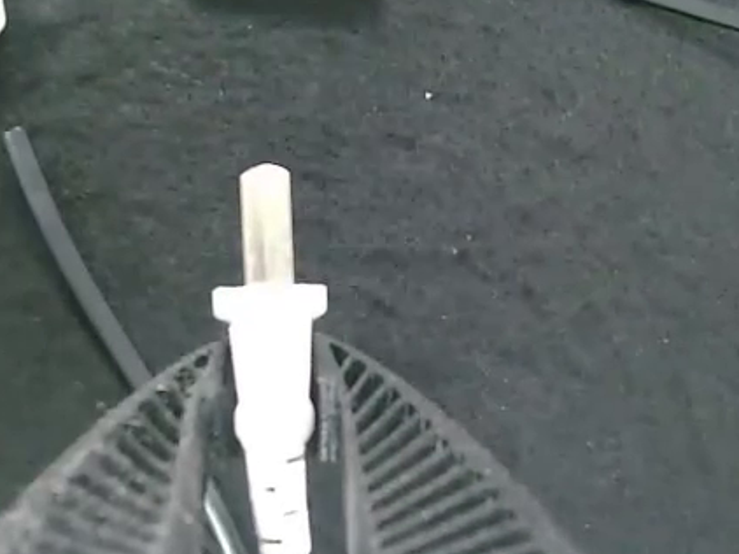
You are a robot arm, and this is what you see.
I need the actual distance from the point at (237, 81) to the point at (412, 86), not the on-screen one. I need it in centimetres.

~4.4 cm

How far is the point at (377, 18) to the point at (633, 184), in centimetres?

~7.9 cm

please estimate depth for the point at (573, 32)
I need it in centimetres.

~22.0 cm

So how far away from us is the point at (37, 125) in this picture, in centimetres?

~17.1 cm

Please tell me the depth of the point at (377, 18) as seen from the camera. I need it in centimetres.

~20.3 cm

